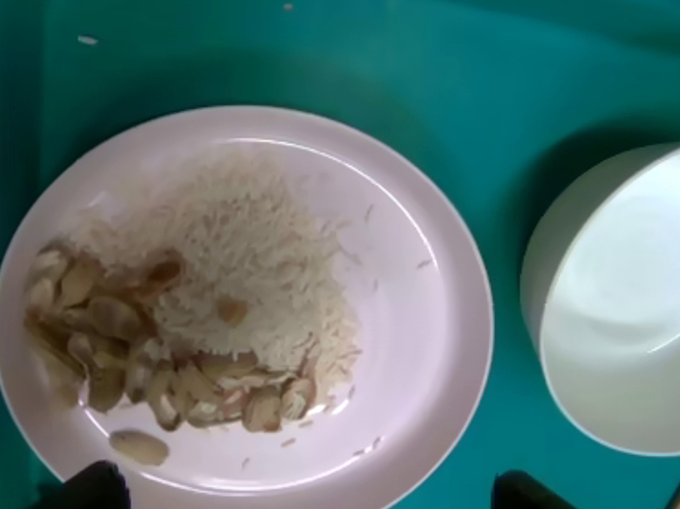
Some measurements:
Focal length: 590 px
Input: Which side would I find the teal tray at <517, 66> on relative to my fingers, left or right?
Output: right
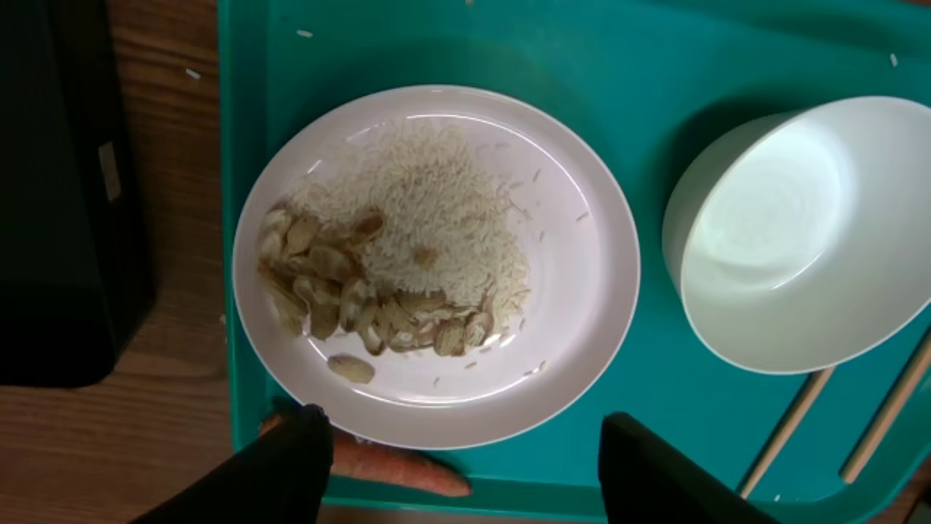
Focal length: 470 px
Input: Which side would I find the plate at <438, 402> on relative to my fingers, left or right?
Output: left
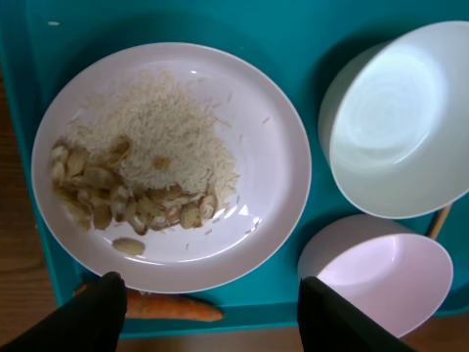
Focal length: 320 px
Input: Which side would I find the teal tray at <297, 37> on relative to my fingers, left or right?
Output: right
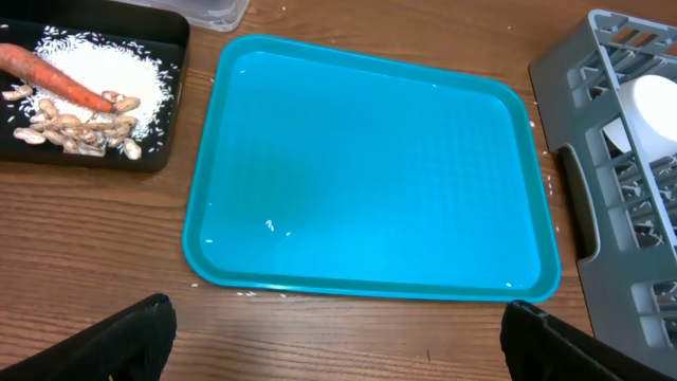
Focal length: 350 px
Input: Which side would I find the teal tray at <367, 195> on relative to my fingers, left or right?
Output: right
